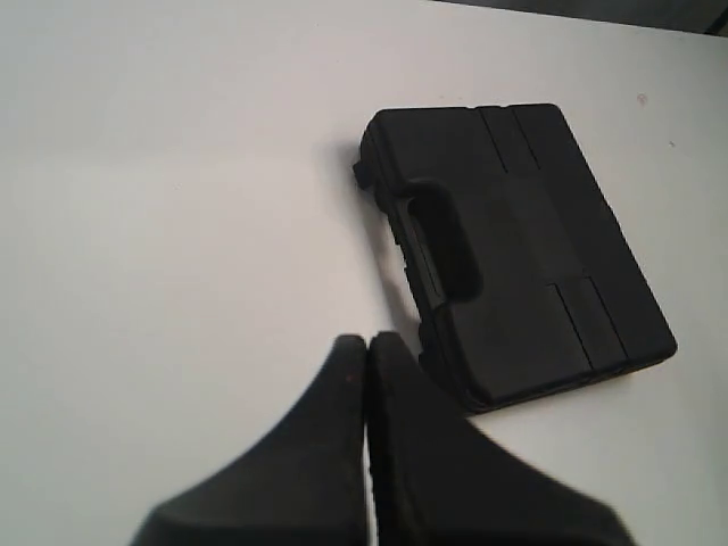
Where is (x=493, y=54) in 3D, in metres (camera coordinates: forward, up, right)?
(0.683, 0.235, 0.159)

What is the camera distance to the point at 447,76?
641 mm

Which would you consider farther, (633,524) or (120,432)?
(633,524)

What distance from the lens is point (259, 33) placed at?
0.58 metres

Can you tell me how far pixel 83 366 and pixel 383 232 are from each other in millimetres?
268

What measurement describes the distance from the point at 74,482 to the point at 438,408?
0.36 m

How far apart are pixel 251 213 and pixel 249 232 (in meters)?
0.02

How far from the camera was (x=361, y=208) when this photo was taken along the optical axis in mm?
526

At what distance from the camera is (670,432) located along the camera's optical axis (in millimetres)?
522

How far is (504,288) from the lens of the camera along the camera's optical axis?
1.494ft

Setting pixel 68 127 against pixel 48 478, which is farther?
pixel 68 127

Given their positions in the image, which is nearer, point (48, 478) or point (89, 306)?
point (48, 478)

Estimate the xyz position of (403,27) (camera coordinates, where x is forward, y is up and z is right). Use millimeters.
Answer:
(655, 256, 48)

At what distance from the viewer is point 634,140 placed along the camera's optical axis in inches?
27.18

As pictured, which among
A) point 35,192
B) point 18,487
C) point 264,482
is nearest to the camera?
point 264,482

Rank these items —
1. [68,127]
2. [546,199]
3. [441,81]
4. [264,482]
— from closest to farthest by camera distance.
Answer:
1. [264,482]
2. [68,127]
3. [546,199]
4. [441,81]

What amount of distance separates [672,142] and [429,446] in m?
0.76

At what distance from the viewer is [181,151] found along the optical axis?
1.620 feet

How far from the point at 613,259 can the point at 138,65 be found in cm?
46.8

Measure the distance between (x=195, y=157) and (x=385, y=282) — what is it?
201 millimetres

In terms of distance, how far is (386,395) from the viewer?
0.09 meters

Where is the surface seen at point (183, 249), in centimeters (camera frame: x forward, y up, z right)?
(45.6, -0.2, -14.5)

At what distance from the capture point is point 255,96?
1.791 feet
